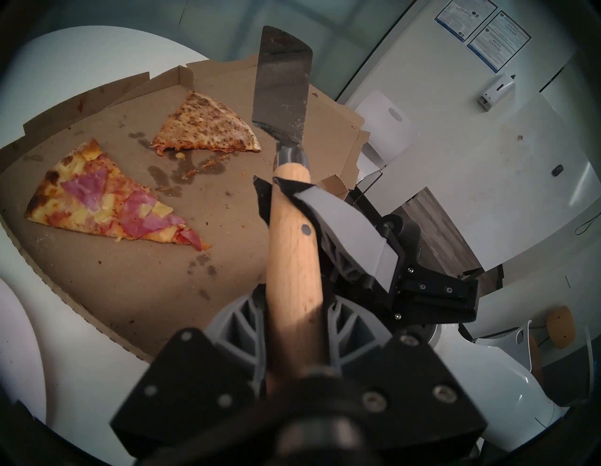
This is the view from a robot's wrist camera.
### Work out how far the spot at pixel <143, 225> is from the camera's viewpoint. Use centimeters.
24.5cm from the camera.

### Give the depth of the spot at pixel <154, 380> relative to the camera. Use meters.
I'd say 0.056m.

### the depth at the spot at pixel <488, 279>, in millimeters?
It's 2895mm away.

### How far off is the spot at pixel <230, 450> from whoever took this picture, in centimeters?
4.0cm, roughly.

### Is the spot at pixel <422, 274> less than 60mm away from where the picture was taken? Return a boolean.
false

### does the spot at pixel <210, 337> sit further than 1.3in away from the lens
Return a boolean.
true

